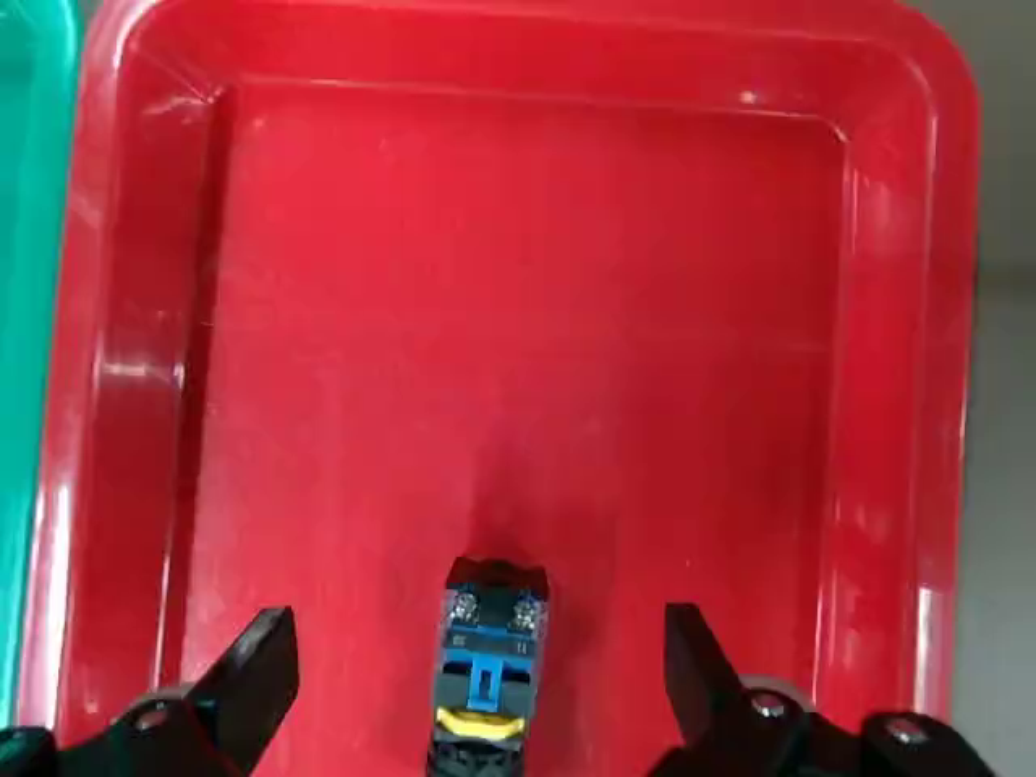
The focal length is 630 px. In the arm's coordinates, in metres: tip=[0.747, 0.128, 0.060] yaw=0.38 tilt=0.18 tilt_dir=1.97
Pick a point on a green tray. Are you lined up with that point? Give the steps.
Green tray: at (41, 31)
Going straight down, the gripper lands at: (490, 590)
Offset right in the picture ≈ -0.134 m
Offset up in the picture ≈ 0.163 m
Picture right, in the arm's axes = (cos(yaw), sin(yaw)) = (cos(0.38), sin(0.38)) = (0.929, 0.371)
Picture up, in the arm's axes = (-sin(yaw), cos(yaw)) = (-0.371, 0.929)
Move = offset right × picture right + offset up × picture up = -0.134 × (0.929, 0.371) + 0.163 × (-0.371, 0.929) = (-0.185, 0.102) m
Target = tip + move = (0.747, 0.128) + (-0.185, 0.102) = (0.562, 0.230) m
Distance to move = √((-0.185)² + 0.102²) = 0.211 m
Lined up (within 0.02 m)? 0.211 ≥ 0.02, so no
